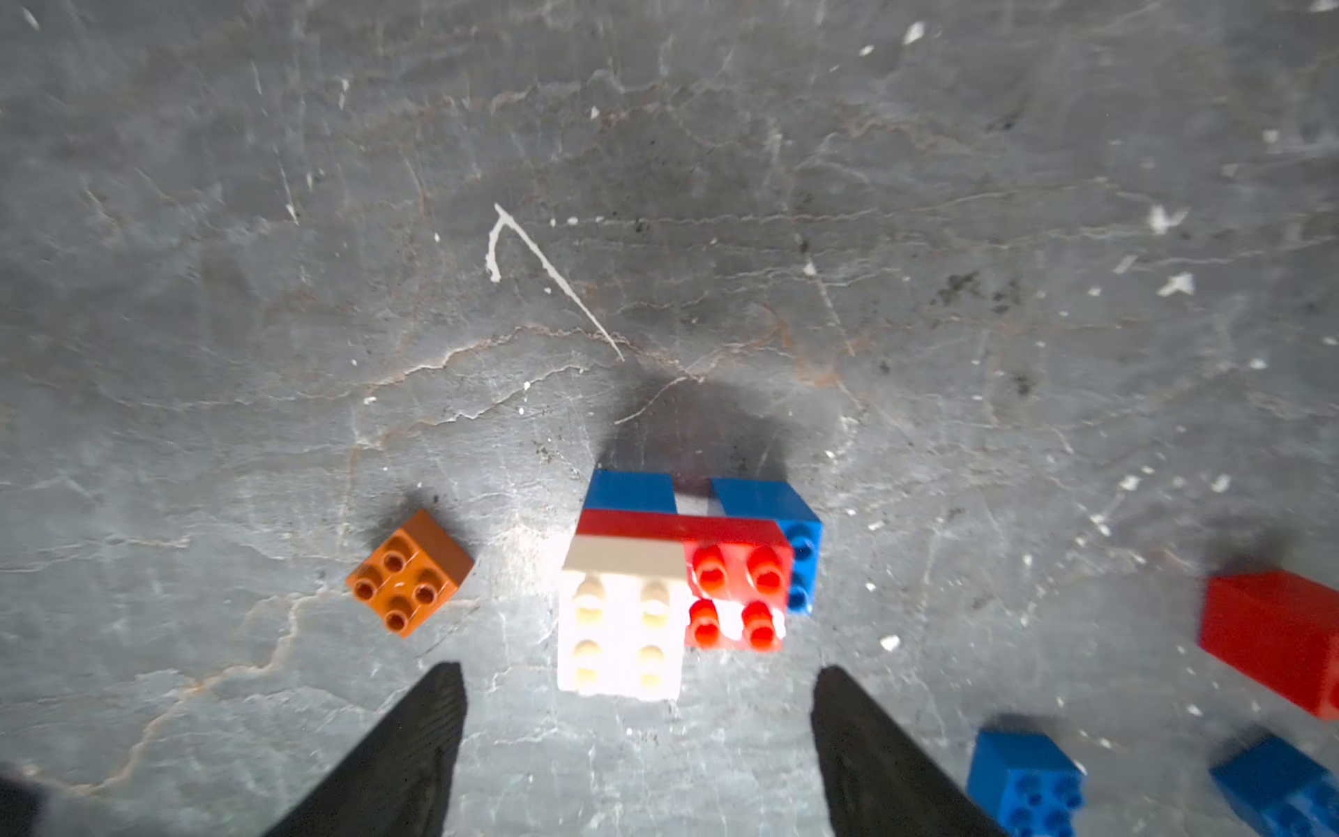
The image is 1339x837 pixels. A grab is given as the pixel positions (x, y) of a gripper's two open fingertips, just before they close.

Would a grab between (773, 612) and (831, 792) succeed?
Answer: No

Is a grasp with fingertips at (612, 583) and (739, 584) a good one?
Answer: No

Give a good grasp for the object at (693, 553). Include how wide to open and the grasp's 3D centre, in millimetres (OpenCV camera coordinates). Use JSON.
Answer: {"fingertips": [[697, 657], [707, 485]], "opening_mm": 54, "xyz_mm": [17, 44, 144]}

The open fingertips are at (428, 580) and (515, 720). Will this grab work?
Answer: No

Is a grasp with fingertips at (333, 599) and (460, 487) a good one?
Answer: Yes

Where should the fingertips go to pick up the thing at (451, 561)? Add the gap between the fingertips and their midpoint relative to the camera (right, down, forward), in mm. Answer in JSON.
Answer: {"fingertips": [[378, 628], [464, 507]], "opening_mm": 61, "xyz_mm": [-89, 55, 184]}

